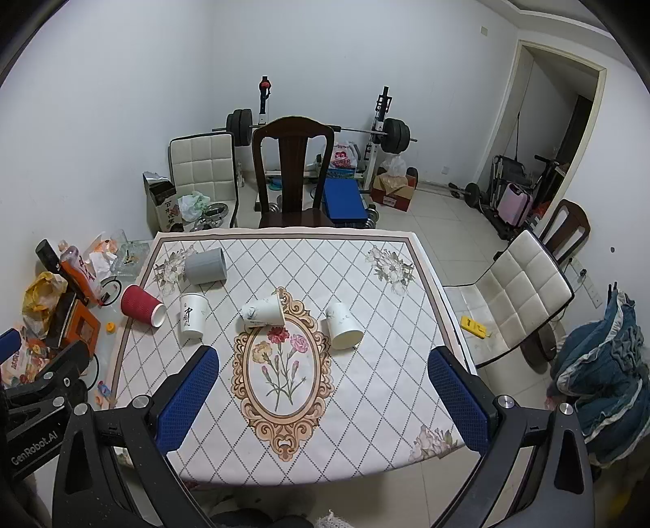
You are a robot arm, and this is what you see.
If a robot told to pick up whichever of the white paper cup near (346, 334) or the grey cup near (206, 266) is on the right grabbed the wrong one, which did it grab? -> the grey cup
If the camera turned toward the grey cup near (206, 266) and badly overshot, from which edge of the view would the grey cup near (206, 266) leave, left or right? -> right
